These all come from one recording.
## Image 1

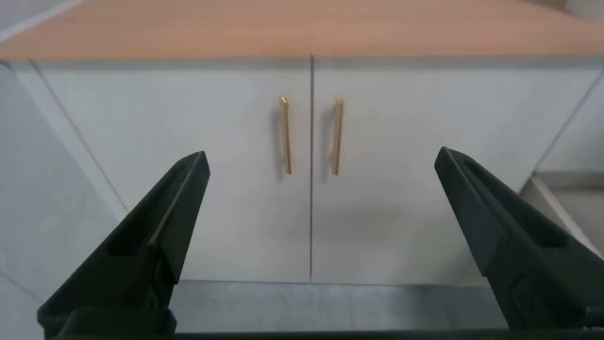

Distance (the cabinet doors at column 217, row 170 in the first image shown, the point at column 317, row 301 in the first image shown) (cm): 63.2
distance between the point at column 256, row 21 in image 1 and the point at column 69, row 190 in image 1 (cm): 45.7
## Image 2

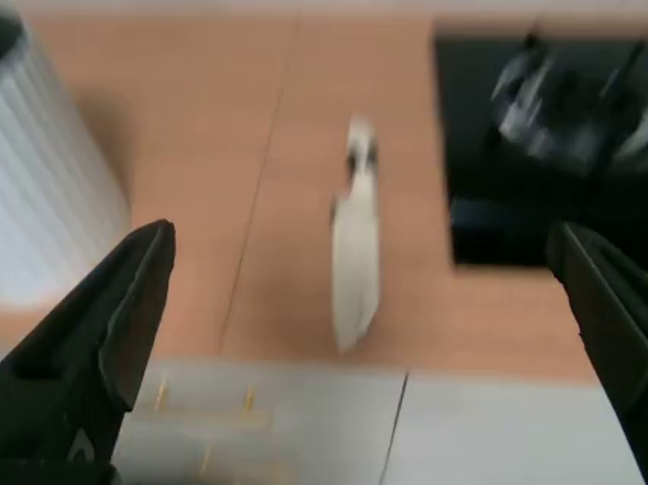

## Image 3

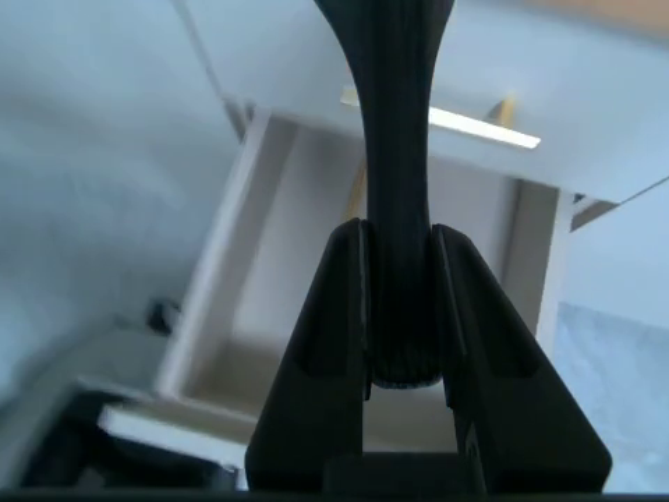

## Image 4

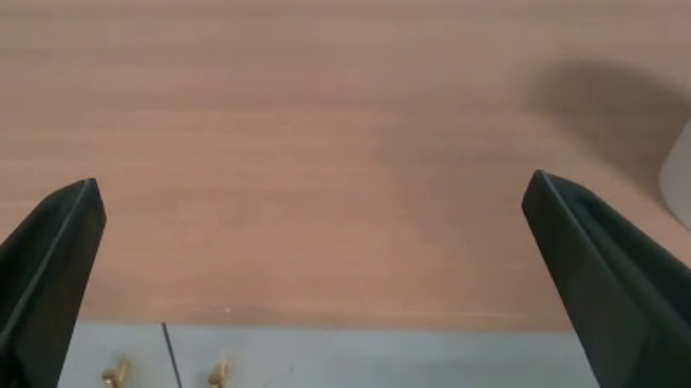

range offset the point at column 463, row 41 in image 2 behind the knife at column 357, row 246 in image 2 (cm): 23.0
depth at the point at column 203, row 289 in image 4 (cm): 38.3
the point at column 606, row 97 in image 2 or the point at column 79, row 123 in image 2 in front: point at column 79, row 123 in image 2
